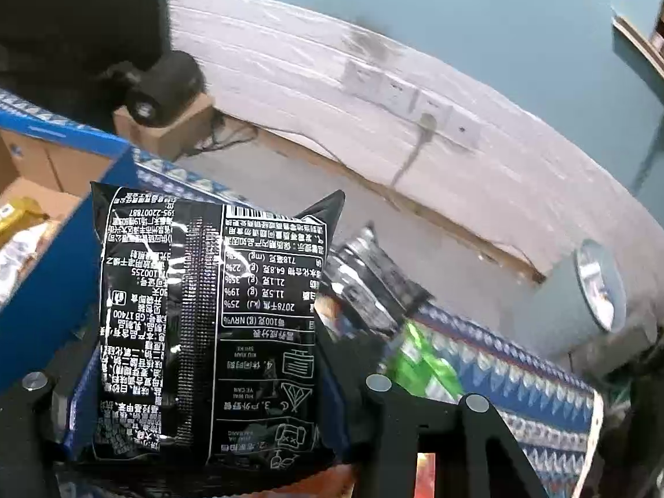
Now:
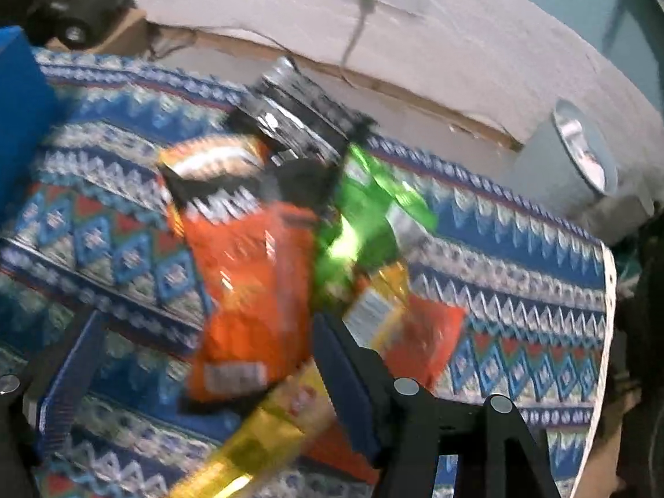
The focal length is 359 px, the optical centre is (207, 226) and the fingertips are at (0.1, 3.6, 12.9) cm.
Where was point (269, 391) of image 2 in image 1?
out of view
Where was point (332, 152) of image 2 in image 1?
[392, 322]
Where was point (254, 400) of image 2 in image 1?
out of view
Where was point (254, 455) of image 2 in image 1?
out of view
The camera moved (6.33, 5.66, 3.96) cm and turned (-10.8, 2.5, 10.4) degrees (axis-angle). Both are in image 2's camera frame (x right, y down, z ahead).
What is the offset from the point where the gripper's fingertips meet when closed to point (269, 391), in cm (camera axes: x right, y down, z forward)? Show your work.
Same point in image 1: out of view, so can't triangulate
Depth by eye ≈ 19.0 cm
Right of the camera ≈ 3.6 cm
Down from the camera ≈ 9.5 cm
Offset = (right, down, depth) − fingertips = (3.6, 9.5, 19.0) − (0.1, 3.6, 12.9) = (3.5, 5.9, 6.1) cm
Between the fingers? no
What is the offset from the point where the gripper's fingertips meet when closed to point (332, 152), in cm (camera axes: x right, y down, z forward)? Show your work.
Same point in image 1: (392, 322)
Lens distortion: too large to triangulate
Depth by eye ≈ 25.0 cm
Right of the camera ≈ 9.2 cm
Down from the camera ≈ -5.4 cm
Offset = (right, down, depth) − fingertips = (9.2, -5.4, 25.0) − (0.1, 3.6, 12.9) = (9.1, -9.0, 12.1) cm
Between the fingers? no
